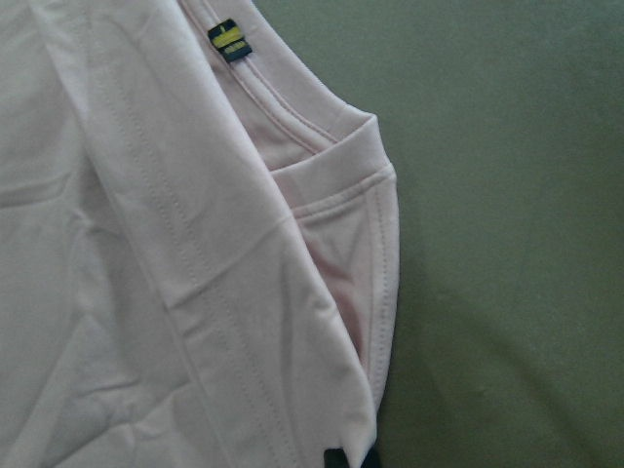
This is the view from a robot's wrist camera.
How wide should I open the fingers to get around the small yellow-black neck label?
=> approximately 1 centimeter
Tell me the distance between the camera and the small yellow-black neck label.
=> approximately 18 centimeters
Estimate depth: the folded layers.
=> approximately 16 centimeters
